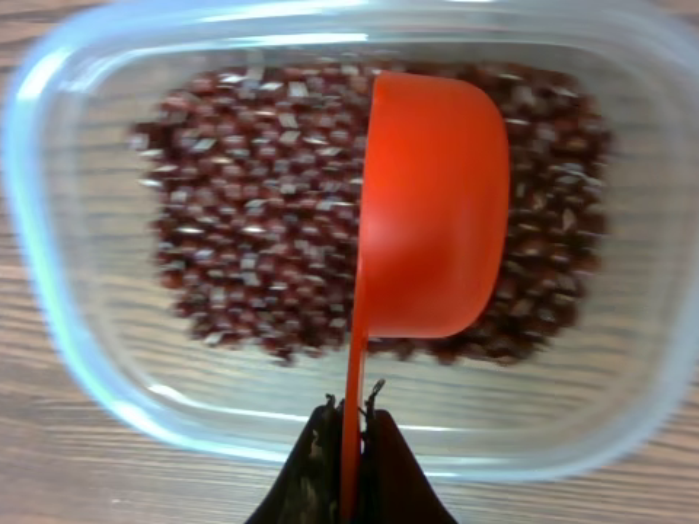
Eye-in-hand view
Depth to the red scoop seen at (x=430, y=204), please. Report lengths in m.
0.101
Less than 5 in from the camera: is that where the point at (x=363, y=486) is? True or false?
true
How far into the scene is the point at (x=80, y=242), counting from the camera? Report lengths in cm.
20.2
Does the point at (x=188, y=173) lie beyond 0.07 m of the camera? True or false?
true
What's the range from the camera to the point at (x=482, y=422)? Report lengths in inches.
8.1
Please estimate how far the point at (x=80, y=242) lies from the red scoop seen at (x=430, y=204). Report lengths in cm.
16.5
